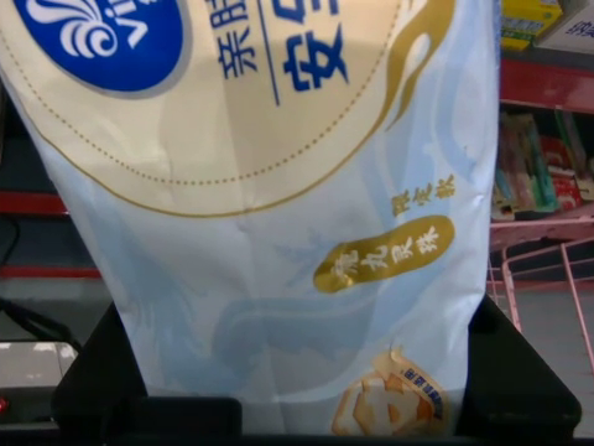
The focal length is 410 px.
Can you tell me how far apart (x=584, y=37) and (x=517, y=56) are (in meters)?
0.053

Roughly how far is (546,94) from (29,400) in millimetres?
1004

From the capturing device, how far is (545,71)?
0.404 meters

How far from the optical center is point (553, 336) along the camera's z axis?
1424 millimetres

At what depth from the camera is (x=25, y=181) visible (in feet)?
2.093

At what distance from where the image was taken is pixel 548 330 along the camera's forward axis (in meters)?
1.423

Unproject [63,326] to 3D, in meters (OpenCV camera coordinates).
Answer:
(-0.614, 0.273, 1.005)

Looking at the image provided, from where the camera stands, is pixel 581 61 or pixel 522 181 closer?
pixel 581 61

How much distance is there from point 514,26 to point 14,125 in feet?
2.389

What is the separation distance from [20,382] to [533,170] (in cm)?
117.3

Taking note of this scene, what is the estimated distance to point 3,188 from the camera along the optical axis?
62.4cm

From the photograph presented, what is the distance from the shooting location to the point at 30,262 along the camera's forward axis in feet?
3.147

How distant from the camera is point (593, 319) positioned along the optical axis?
147.2 cm

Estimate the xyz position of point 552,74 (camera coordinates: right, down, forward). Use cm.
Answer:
(24.1, -14.1, 40.8)

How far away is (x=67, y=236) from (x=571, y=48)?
3.428 ft

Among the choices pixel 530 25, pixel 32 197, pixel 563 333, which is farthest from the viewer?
pixel 563 333

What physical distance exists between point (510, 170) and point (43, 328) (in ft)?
3.819

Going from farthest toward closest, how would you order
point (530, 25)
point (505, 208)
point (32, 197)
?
point (505, 208) > point (32, 197) > point (530, 25)

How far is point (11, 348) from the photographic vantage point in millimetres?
860

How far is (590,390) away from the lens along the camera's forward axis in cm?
141.9

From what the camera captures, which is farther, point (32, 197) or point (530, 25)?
point (32, 197)

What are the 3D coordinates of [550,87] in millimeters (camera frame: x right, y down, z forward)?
(246, -133, 420)
